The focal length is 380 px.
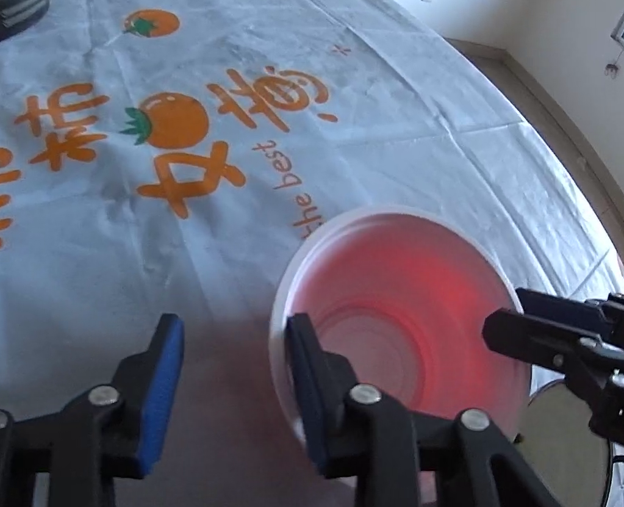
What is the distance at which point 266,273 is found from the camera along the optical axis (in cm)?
18.0

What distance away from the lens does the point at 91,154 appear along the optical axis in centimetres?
18.3

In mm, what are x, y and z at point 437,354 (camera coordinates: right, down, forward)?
(63, 49, 171)

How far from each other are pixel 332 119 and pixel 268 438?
0.21m

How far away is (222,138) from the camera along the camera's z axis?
21.6 centimetres

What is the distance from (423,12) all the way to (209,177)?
8.267ft

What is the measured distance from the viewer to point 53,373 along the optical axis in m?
0.12

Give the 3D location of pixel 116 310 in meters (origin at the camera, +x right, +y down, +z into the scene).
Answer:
(-0.086, 0.027, 0.148)

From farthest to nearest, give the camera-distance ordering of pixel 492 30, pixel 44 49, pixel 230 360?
pixel 492 30 → pixel 44 49 → pixel 230 360

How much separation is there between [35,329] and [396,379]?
17.0 centimetres

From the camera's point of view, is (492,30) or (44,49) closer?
(44,49)

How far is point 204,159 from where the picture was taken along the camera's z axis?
204 millimetres

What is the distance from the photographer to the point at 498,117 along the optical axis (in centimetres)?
34.6

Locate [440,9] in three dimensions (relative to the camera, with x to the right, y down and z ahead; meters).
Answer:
(0.969, -1.603, 2.048)

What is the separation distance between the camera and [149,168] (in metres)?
0.19

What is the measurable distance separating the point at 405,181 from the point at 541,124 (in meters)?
2.89

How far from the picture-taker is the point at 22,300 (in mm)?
133

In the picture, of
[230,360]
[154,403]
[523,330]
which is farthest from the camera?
[230,360]

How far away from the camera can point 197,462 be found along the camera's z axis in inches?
5.07

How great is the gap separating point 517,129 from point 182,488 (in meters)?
0.42

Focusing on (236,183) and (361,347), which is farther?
(236,183)

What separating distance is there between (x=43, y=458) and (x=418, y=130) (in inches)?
11.91

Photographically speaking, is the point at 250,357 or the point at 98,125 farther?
the point at 98,125
